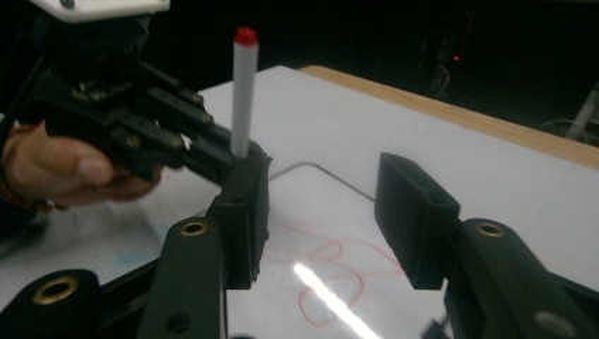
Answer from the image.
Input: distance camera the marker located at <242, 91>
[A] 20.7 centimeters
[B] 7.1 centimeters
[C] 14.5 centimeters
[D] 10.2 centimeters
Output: C
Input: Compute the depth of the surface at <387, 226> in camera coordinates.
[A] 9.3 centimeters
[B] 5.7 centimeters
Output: A
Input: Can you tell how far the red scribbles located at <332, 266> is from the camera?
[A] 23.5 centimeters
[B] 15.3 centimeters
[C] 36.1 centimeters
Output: A
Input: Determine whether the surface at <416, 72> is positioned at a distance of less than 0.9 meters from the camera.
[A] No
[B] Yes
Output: A
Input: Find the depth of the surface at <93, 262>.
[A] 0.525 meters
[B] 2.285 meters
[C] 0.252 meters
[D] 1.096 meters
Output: C
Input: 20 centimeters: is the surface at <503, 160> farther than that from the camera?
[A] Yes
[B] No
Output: A
